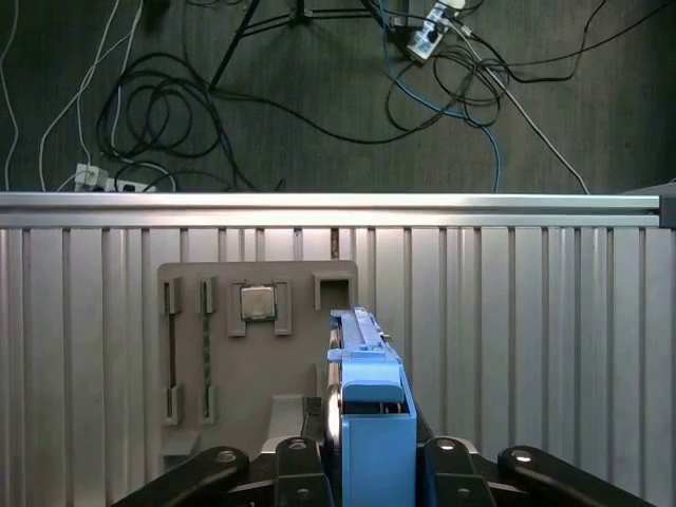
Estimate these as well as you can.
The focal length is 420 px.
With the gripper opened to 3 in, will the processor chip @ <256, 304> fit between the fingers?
Yes.
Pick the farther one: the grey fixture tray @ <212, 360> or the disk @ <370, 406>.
The grey fixture tray is the more distant one.
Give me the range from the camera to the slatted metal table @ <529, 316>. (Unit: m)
The camera is 0.472 m from the slatted metal table @ <529, 316>.
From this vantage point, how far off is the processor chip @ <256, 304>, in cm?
42.6 cm from the camera.
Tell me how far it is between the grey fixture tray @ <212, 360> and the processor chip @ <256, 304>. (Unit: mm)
Looks like 75 mm.
